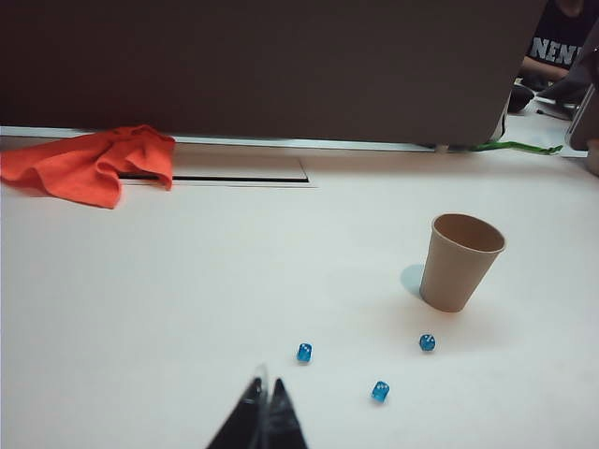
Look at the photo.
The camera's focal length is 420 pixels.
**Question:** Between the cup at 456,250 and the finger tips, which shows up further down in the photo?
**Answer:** The finger tips.

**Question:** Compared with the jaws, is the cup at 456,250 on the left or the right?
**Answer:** Right.

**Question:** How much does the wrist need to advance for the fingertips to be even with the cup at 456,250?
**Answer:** About 305 mm.

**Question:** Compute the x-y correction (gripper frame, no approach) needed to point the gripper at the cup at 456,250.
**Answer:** 158 mm to the right, then 153 mm down.

